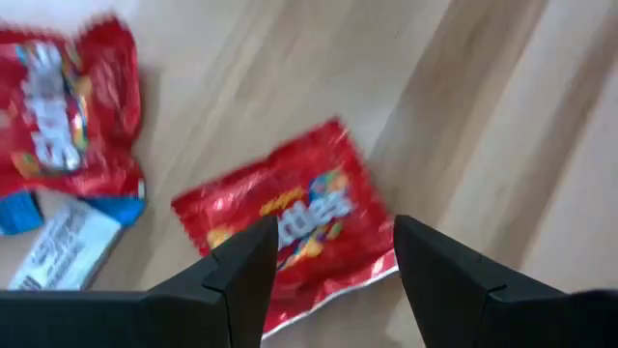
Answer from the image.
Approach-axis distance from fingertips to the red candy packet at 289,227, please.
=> About 0.9 inches.
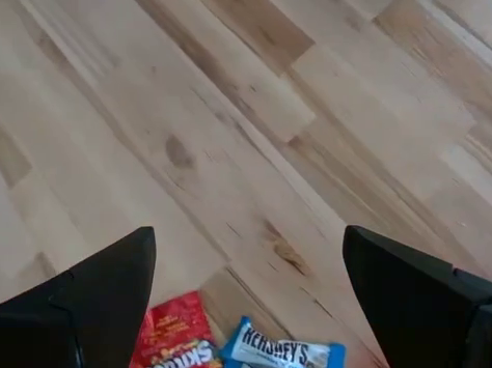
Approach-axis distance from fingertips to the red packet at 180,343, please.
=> About 4.4 inches.
